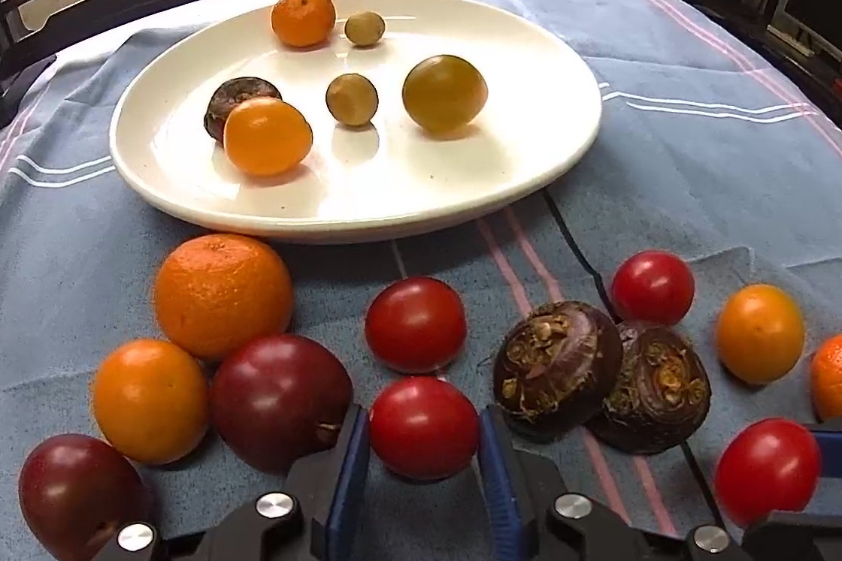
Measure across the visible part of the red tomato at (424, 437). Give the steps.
Actual size ≈ 2.9 cm
Opposite edges: (424, 375), (424, 484)
Apparent size = 484 - 375 = 109 px
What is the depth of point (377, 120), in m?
0.222
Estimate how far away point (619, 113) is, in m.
0.248
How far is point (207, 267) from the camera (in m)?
0.126
